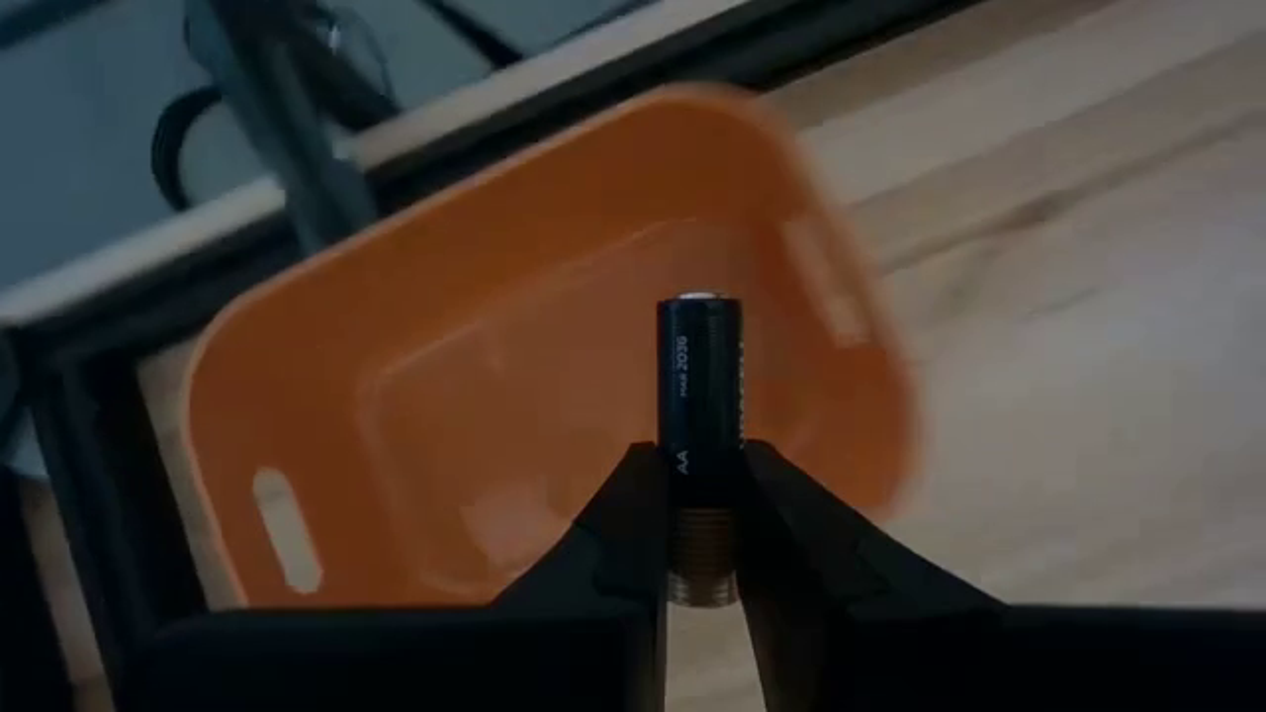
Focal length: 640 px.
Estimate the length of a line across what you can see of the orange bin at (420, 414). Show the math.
Real size ~ 15.7 cm
Edge pixels: (187, 437), (865, 278)
Apparent size = sqrt((865 - 187)**2 + (437 - 278)**2) = 696 px
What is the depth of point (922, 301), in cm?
18.7
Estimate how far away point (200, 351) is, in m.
0.149
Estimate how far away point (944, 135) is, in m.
0.189
